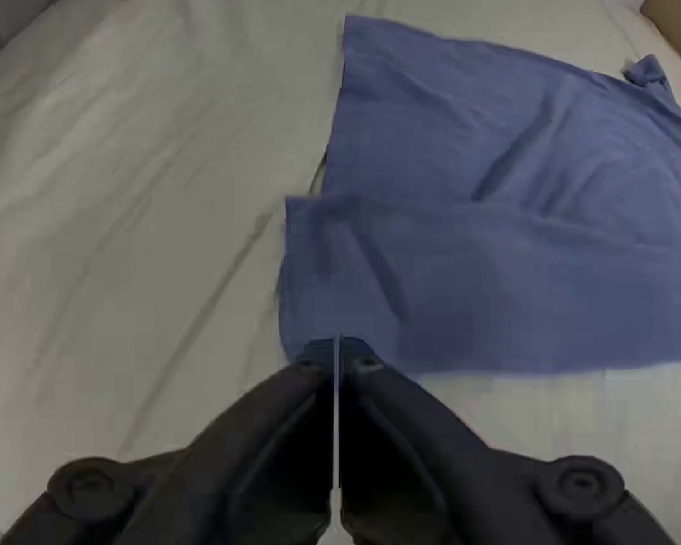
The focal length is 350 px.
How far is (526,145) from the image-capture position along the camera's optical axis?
0.929ft

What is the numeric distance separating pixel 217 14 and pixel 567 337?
0.48 meters

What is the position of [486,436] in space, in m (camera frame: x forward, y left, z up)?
(0.191, -0.085, -0.101)

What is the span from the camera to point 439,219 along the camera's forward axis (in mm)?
241

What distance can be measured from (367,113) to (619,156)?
0.943 feet

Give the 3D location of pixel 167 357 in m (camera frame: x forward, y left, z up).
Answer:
(0.189, 0.098, -0.053)

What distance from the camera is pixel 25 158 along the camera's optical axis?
0.23 metres

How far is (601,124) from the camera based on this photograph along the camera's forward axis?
1.033ft

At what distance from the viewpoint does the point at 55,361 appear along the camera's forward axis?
0.576 ft

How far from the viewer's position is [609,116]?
325 mm

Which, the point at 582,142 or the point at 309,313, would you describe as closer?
the point at 309,313

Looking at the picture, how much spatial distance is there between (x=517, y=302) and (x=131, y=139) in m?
0.32

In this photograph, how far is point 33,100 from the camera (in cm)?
25.6

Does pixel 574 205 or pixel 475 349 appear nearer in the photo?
pixel 475 349

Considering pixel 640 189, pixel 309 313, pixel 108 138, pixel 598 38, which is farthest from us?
pixel 598 38

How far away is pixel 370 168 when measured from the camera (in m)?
0.25

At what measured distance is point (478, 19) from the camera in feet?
1.25

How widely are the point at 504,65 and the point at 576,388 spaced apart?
1.141 feet

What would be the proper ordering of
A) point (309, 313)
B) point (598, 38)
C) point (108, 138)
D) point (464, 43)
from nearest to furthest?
point (309, 313), point (108, 138), point (464, 43), point (598, 38)

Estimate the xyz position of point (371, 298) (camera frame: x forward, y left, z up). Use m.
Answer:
(0.215, -0.019, -0.016)

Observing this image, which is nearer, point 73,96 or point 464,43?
point 73,96

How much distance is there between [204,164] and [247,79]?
106 mm

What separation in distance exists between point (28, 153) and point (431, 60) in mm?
419
